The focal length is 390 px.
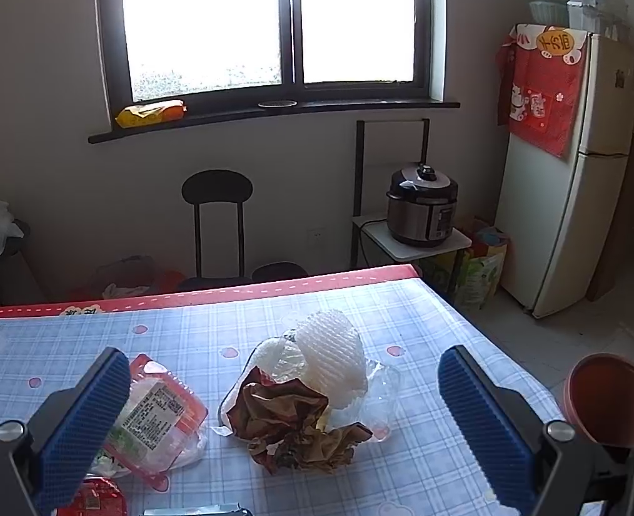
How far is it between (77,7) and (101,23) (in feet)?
0.43

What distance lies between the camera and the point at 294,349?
0.51 m

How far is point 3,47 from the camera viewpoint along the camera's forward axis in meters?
0.85

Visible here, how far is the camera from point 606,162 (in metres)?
1.34

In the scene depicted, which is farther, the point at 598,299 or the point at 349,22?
the point at 598,299

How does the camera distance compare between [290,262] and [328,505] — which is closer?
[328,505]

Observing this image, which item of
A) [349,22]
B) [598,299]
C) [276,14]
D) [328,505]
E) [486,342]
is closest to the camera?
[328,505]

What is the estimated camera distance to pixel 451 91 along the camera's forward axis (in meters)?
1.62

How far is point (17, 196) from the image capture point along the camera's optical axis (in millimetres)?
1126

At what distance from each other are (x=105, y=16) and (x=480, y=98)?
1701 millimetres

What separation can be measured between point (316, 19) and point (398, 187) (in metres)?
0.78

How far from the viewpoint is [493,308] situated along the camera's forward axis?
6.017ft

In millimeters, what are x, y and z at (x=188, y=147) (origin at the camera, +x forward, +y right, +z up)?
(1323, -469, 406)

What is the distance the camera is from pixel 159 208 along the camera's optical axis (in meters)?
1.39

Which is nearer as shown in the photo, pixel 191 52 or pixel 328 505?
pixel 328 505

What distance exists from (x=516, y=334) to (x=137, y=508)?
5.783ft

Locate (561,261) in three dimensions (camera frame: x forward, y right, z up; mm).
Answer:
(1544, 1150, -26)

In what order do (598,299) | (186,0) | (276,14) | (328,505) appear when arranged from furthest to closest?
1. (598,299)
2. (276,14)
3. (186,0)
4. (328,505)

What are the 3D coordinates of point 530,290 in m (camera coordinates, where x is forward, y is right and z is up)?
(1.733, 1.082, -0.172)

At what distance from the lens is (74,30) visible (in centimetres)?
95.1

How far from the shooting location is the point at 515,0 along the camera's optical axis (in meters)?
1.43

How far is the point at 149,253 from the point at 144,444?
3.990 ft

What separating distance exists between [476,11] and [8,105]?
2018 mm
